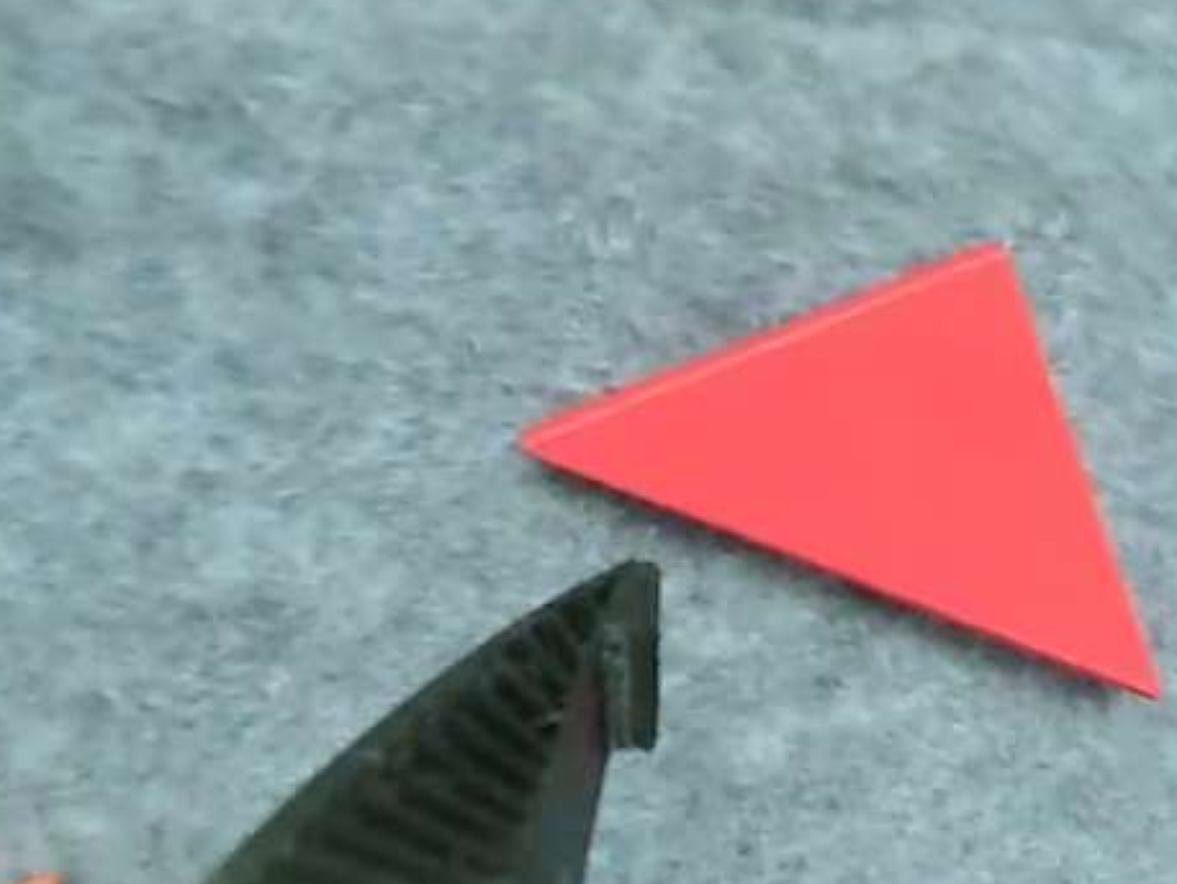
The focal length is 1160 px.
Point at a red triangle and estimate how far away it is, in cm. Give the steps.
Location: (880, 440)
Endpoints: (837, 573), (962, 253)
Span in the image = √((962 − 837)² + (573 − 253)²) = 344 px
Real span ≈ 4.6 cm
Depth = focal length × real span / span in the image = 1160 × 4.6 / 344 = 15.5 cm
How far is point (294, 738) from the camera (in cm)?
15.8
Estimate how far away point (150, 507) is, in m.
0.152
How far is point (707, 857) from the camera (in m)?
0.167
